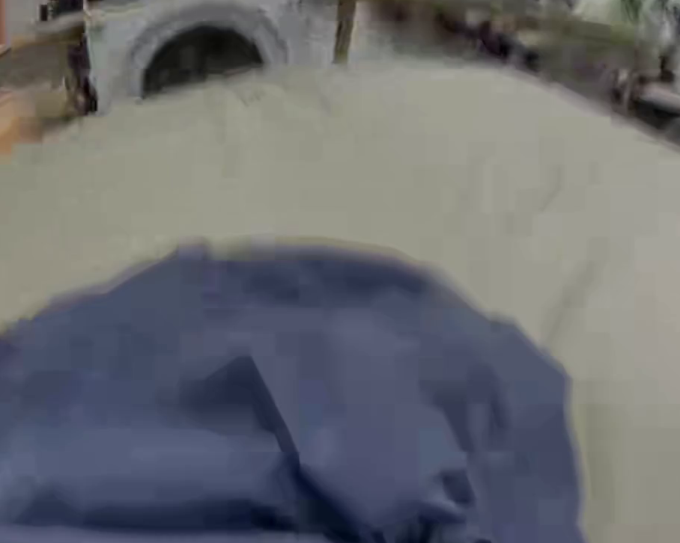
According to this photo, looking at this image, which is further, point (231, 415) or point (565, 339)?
point (565, 339)

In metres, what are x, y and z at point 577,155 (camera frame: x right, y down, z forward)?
(0.258, -0.144, 0.424)

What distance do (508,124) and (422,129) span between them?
0.392 ft

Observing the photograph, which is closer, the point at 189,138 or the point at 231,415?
the point at 231,415

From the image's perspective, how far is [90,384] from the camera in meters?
0.172

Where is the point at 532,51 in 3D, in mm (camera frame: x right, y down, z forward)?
(1646, -2169, 3459)

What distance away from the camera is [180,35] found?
3.260ft

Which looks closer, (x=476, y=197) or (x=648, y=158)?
(x=476, y=197)

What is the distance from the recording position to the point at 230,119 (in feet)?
1.636

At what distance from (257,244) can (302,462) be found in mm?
181

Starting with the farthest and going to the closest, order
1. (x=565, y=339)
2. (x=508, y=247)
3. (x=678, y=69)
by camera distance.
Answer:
(x=678, y=69) → (x=508, y=247) → (x=565, y=339)

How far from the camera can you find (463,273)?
0.260 meters

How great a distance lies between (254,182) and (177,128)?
207 millimetres

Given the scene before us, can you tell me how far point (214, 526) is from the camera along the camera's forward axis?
13.1 centimetres

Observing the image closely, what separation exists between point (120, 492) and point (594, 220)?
14.53 inches

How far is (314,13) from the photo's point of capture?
3.629 ft

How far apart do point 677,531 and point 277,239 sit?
28.6 cm

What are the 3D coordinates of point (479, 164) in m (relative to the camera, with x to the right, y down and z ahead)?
(0.126, -0.104, 0.383)

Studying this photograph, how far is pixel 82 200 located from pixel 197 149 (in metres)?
0.127

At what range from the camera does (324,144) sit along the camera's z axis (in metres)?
0.417

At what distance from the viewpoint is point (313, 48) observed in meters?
1.170

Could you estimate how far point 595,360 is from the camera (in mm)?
202

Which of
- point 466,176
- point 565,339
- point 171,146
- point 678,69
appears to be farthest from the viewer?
point 678,69
